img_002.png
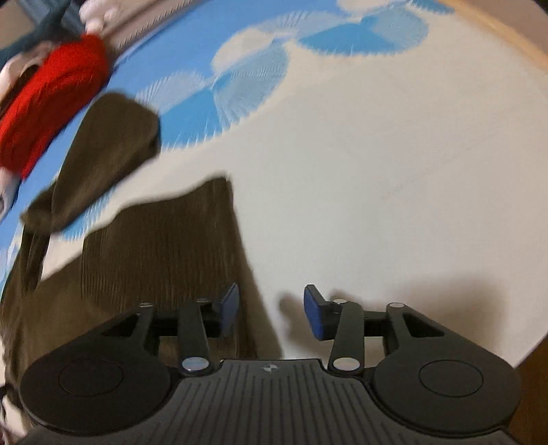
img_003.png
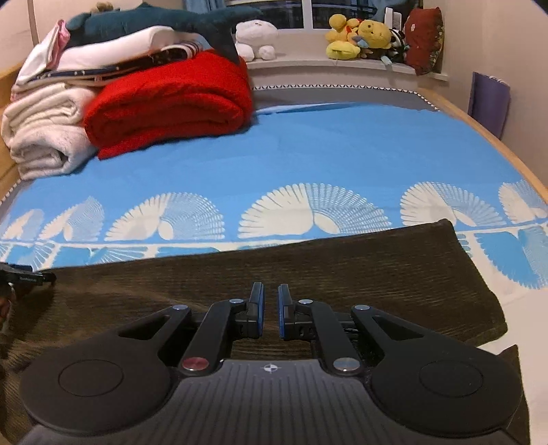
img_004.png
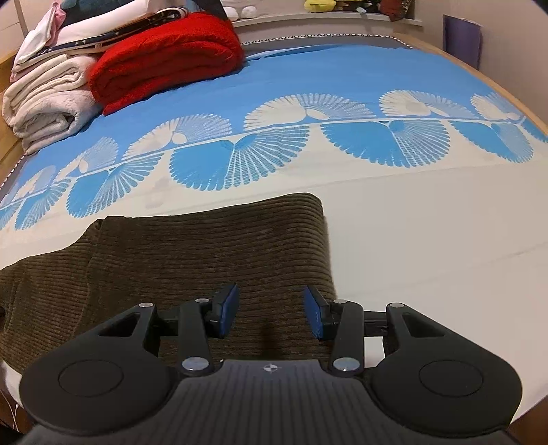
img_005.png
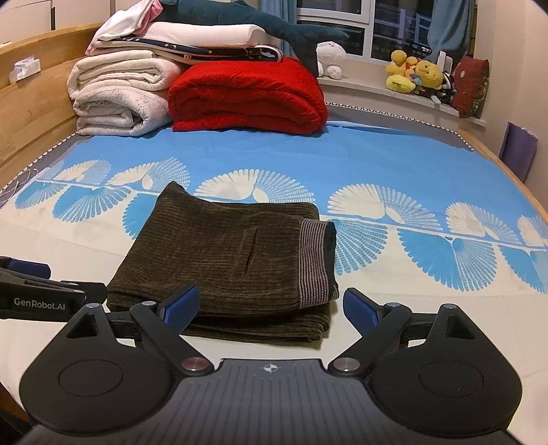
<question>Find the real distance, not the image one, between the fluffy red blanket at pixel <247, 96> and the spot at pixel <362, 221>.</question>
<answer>22.5 inches</answer>
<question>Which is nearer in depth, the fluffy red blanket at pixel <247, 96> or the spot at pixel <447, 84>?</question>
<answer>the fluffy red blanket at pixel <247, 96></answer>
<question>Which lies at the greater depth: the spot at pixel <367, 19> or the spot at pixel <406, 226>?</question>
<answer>the spot at pixel <367, 19></answer>
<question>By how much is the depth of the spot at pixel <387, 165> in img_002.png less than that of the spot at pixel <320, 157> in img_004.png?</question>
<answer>7.1 inches</answer>
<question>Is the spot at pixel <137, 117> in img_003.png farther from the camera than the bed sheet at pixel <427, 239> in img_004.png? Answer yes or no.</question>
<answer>yes</answer>
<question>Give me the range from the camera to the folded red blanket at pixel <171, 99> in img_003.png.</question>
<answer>24.8 inches</answer>
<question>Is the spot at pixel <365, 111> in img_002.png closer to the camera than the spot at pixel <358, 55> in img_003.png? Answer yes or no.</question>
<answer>yes</answer>
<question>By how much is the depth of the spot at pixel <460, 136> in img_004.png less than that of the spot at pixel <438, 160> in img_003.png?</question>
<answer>6.7 inches</answer>
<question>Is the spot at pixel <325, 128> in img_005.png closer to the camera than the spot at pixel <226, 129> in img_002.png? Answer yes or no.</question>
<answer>no</answer>
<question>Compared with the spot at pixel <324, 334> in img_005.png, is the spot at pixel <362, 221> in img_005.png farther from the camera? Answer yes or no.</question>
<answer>yes</answer>
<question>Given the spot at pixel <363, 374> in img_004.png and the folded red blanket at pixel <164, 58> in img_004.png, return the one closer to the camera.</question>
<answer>the spot at pixel <363, 374> in img_004.png</answer>
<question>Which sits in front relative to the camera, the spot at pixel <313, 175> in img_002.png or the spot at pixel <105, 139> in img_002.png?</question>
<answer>the spot at pixel <313, 175> in img_002.png</answer>
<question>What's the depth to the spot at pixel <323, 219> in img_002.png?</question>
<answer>8.8 inches</answer>
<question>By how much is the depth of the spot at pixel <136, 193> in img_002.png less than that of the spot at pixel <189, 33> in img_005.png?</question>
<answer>15.9 inches</answer>
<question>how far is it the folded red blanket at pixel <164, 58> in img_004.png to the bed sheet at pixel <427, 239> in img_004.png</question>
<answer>35.0 inches</answer>
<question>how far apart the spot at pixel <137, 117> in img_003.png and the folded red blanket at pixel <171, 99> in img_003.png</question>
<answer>5.4 inches</answer>
